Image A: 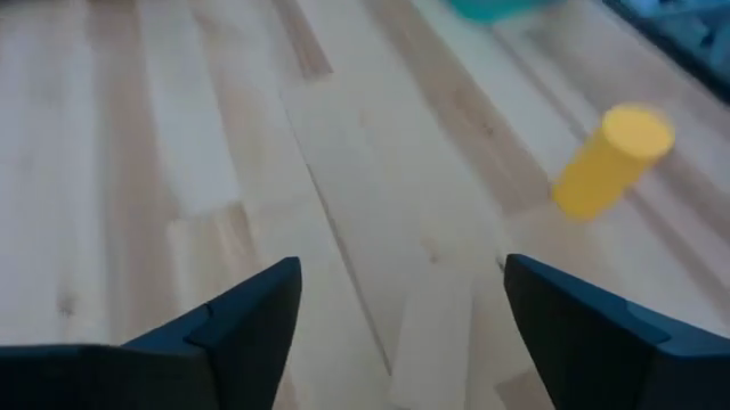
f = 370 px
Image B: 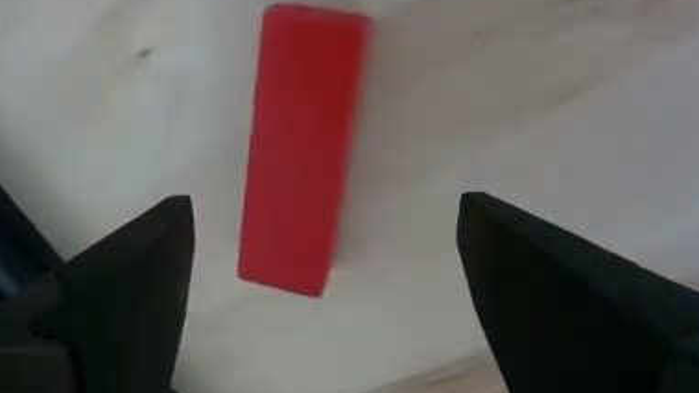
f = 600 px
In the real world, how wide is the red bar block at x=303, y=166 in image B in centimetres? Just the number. 2.6
